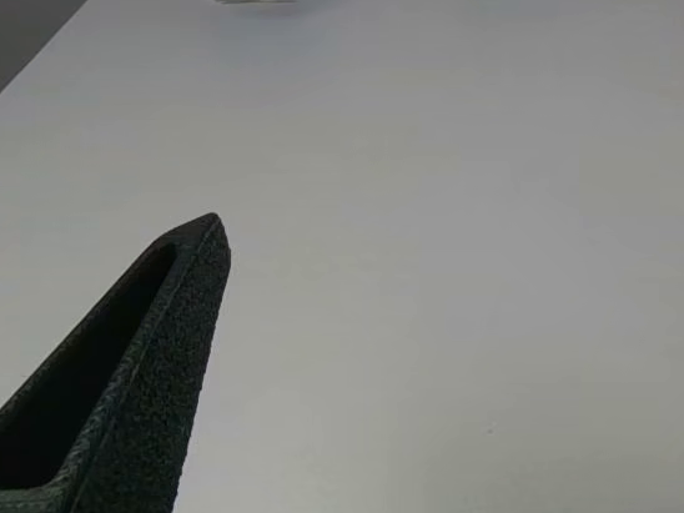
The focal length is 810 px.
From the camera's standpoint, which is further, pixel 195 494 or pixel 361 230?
pixel 361 230

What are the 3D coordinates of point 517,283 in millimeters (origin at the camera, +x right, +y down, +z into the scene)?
(65, 10, 293)

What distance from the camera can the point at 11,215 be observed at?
0.38 metres

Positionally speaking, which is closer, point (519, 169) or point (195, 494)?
point (195, 494)

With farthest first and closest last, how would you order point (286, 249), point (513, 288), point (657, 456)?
point (286, 249) → point (513, 288) → point (657, 456)

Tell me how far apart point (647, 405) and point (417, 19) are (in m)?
0.30

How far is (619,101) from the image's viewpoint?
1.220 feet

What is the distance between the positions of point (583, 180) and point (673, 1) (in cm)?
18.4

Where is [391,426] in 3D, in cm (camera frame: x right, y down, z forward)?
(1.6, 5.4, 25.6)

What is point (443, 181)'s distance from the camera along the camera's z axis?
34.7 cm

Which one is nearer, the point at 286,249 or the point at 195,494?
the point at 195,494

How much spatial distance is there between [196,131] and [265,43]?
0.09 metres

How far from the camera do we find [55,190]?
39.1cm

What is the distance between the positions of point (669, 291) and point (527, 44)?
0.655 ft

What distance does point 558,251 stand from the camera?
0.988ft

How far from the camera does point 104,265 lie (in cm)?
34.4

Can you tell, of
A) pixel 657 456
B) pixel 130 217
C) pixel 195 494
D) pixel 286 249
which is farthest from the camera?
pixel 130 217

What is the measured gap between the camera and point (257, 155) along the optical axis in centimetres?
38.7

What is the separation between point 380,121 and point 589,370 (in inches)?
7.08

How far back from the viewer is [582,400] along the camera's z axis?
248 mm

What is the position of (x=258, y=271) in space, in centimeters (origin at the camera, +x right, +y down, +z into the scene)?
(-3.0, 0.6, 32.5)

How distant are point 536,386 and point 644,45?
0.24m

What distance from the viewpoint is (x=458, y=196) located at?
13.28 inches
